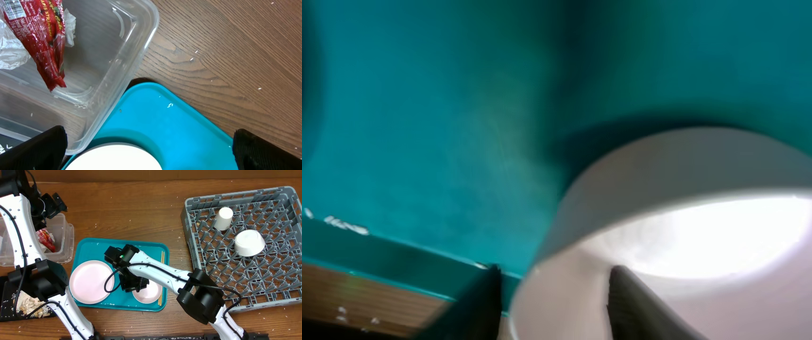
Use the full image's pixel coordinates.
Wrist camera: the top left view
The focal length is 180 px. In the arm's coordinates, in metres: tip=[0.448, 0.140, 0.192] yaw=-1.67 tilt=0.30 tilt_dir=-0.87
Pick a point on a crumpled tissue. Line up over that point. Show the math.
Crumpled tissue: pixel (0, 51)
Where the gripper would land: (124, 66)
Gap right in the image ~ -0.148 m
Gap up in the image ~ 0.031 m
Image right, in the arm's axes = (cos(yaw), sin(yaw)) = (cos(-1.67), sin(-1.67)) = (-0.099, -0.995)
Image up, in the arm's axes = (-sin(yaw), cos(yaw)) = (0.995, -0.099)
Move = gap right * image right + gap up * image up = -0.148 * (-0.099, -0.995) + 0.031 * (0.995, -0.099) = (0.045, 0.144) m
New position = tip + move = (0.448, 0.140) + (0.045, 0.144) = (0.493, 0.284) m
Length of the move = sqrt(0.045**2 + 0.144**2) = 0.151 m
Lined up to begin with (within 0.02 m)? 0.151 >= 0.02, so no
